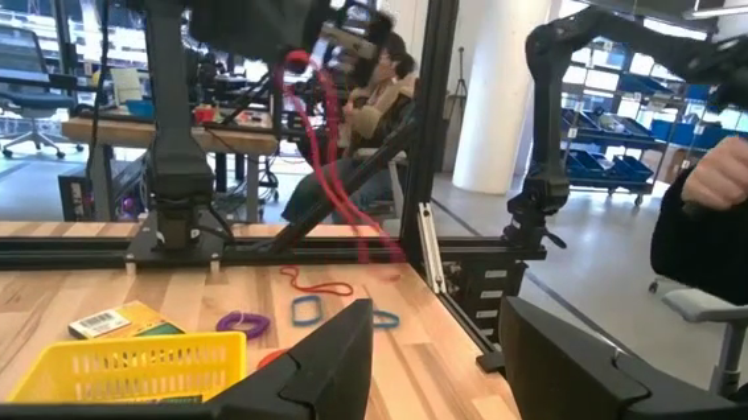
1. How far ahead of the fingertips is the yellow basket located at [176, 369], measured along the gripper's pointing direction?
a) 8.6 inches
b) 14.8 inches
a
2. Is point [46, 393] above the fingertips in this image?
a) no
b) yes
a
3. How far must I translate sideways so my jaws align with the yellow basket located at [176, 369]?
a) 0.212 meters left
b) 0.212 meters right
a
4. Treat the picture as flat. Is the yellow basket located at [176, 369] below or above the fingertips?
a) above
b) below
b
